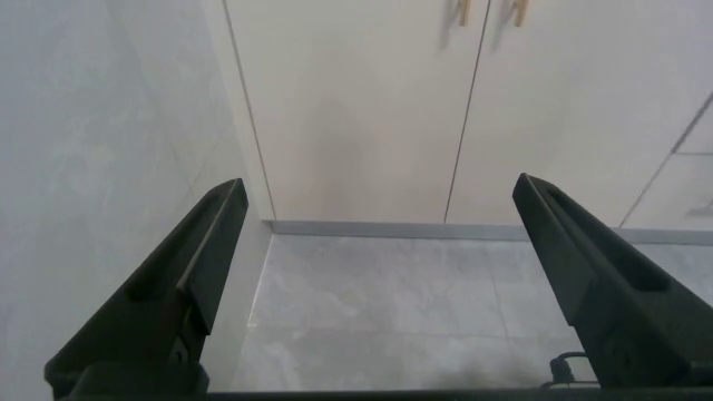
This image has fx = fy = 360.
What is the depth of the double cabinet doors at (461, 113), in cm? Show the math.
True size ≈ 79.2 cm
Opposite edges: (251, 113), (695, 113)
Apparent size = 695 - 251 = 444 px
Depth = focal length * true size / apparent size = 360 * 79.2 / 444 = 64.2 cm
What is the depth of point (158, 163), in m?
0.46
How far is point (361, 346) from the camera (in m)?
0.75
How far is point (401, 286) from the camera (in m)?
0.85
